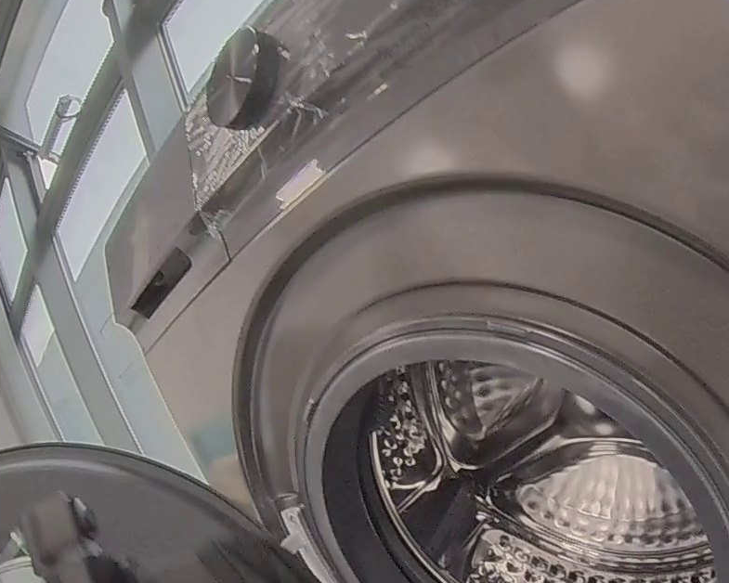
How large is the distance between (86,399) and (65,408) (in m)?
0.464

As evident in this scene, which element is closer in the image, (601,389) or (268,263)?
(601,389)

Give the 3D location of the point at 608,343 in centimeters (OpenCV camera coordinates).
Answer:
(10.7, 2.0, 19.5)

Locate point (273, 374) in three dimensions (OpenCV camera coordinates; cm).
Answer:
(-6.7, 5.8, 35.6)

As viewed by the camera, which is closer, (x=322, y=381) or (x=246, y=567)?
(x=322, y=381)

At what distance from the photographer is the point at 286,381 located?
1.147 ft

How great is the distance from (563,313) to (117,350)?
2.422 metres

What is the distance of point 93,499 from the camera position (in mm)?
347

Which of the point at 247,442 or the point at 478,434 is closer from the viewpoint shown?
the point at 247,442

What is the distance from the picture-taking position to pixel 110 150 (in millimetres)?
2017

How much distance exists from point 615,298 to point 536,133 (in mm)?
78

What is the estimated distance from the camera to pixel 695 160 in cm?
15.2

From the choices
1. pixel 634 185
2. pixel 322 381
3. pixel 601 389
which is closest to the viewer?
pixel 634 185

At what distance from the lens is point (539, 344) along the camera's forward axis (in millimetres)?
211

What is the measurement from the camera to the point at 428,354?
25.3 cm

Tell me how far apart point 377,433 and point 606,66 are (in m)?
0.332

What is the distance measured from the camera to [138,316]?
453mm

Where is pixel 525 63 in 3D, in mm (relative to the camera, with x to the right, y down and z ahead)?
(60, -97, 188)

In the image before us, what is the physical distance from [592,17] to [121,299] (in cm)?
43.6

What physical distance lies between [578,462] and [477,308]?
38.9cm

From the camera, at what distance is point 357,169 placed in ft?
0.833

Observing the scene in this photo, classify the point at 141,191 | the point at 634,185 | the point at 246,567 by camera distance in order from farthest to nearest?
the point at 141,191 > the point at 246,567 > the point at 634,185

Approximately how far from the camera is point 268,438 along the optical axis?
38.2cm
